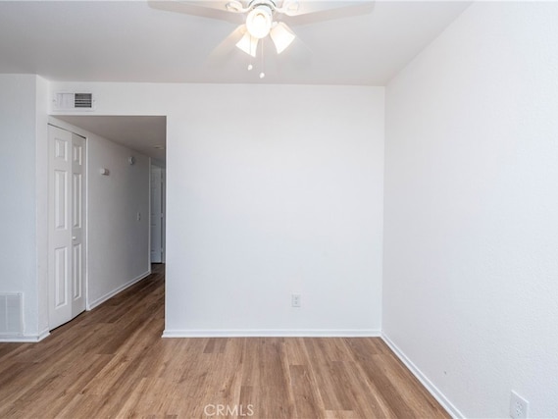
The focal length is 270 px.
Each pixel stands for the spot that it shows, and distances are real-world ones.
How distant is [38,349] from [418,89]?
3.84m

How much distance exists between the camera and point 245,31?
1537 mm

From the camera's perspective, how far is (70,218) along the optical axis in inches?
111

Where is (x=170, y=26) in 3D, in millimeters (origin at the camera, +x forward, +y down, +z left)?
(1712, -1198, 720)

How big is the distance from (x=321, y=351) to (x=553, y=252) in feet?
5.84

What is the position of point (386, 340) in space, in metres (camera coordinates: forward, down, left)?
(2.54, 1.22, -1.00)

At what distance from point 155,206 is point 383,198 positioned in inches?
187

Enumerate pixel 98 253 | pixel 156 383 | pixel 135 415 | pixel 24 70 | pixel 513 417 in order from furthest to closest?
1. pixel 98 253
2. pixel 24 70
3. pixel 156 383
4. pixel 135 415
5. pixel 513 417

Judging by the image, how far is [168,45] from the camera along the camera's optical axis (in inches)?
75.3

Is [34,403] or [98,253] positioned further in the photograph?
[98,253]

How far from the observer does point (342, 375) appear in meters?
2.02

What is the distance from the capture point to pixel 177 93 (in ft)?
8.32

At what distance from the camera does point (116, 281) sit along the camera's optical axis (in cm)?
373

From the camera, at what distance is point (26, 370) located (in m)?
1.94

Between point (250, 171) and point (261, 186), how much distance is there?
185mm

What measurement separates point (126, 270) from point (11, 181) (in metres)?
2.07

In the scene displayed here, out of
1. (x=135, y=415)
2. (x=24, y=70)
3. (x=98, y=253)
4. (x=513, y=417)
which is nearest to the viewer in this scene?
(x=513, y=417)

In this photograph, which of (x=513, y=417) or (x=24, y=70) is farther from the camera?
(x=24, y=70)

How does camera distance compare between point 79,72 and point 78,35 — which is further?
point 79,72

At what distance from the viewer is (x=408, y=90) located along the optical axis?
225 cm

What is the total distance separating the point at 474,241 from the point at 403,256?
2.52 ft

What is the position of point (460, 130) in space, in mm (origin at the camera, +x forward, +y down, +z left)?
(1658, -477, -1083)

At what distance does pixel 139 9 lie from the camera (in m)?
1.54
